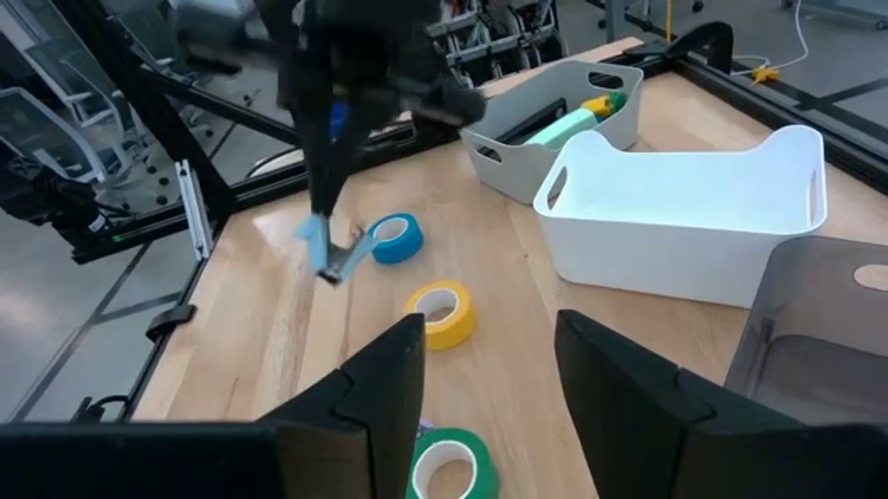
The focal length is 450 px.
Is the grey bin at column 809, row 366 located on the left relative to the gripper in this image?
no

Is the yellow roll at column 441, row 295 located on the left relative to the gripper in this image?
yes

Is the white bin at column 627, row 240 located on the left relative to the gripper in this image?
no

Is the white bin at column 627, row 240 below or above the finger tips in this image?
The white bin at column 627, row 240 appears above the finger tips in the image.

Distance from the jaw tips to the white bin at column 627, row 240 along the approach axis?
22.4 cm.

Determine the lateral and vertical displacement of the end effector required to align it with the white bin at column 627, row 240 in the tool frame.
It's 12.5 cm right and 5.5 cm down.

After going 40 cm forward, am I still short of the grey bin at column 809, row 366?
no

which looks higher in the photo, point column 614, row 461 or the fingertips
In the photo, the fingertips appear higher than point column 614, row 461.

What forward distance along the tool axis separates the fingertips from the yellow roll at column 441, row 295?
That'd be 28.3 cm.

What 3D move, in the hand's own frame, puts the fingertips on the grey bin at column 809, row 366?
It's 22.4 cm right, 11.5 cm down and 14.9 cm forward.

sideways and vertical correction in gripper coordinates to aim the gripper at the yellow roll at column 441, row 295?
It's 1.6 cm left and 13.0 cm down.

